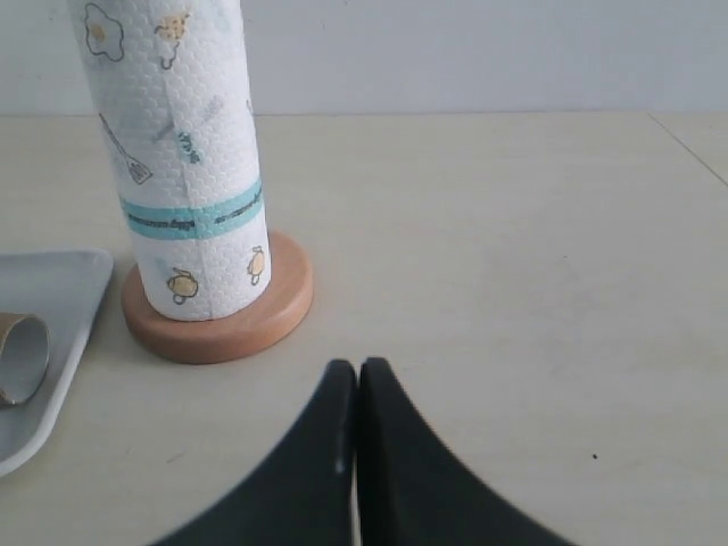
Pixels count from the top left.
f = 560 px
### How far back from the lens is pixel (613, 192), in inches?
Approximately 20.3 inches.

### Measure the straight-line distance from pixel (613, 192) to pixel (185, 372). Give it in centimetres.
The distance is about 40.0 centimetres.

